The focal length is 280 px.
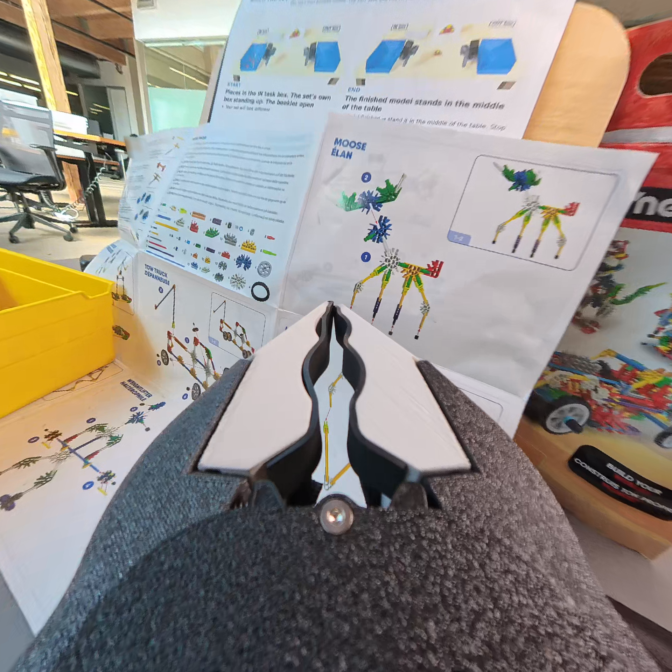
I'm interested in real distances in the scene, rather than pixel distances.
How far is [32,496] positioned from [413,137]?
369 millimetres

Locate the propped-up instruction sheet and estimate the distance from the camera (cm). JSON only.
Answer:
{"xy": [472, 309], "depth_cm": 18.1}

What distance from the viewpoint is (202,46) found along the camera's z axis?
4.051 meters

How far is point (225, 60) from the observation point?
0.905 ft

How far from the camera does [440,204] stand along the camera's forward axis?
7.07 inches

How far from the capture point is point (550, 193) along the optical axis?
0.526 ft

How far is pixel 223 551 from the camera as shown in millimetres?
47

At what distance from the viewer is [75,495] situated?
21.3 centimetres

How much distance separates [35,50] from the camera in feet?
11.189

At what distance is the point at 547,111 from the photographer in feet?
0.600

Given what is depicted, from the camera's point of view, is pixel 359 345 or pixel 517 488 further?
pixel 359 345

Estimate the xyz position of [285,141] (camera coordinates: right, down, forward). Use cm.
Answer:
(-4.0, -15.4, 22.4)

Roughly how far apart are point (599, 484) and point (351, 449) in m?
0.287

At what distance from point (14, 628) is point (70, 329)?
23.0 centimetres

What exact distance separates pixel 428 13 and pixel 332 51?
0.076 m

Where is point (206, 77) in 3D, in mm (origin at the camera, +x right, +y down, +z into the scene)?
(-2023, -4044, 4411)

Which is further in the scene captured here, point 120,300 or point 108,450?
point 120,300

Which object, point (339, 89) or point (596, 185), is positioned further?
point (339, 89)
